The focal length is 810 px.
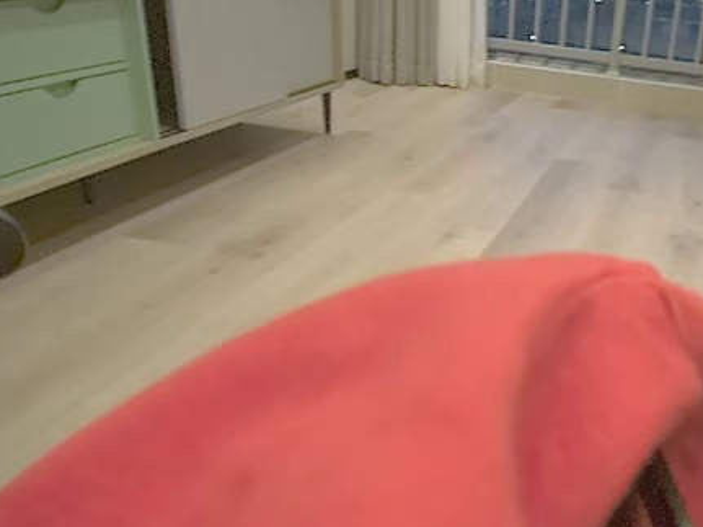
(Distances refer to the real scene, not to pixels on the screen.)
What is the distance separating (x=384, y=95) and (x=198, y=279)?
210.2cm

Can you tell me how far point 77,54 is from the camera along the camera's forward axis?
5.904ft

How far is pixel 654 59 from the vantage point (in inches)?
155.02

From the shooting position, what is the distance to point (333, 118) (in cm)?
316.5

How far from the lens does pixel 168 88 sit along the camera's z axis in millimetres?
2070

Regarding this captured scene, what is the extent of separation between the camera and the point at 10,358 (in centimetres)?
145.5

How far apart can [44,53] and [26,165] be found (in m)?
0.21

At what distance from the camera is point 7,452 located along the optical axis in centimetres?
119.2

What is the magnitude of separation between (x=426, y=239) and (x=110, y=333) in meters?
0.74

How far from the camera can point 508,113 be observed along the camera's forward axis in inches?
135.49

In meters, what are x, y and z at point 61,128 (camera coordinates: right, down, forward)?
(-0.535, -0.255, 1.799)

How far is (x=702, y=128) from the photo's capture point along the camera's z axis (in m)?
3.38

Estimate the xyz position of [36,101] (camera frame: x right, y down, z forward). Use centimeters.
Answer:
(-55.3, -29.1, 172.7)

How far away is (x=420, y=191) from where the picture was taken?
7.691ft

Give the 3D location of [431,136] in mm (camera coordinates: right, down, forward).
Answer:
(289, -451, 2976)
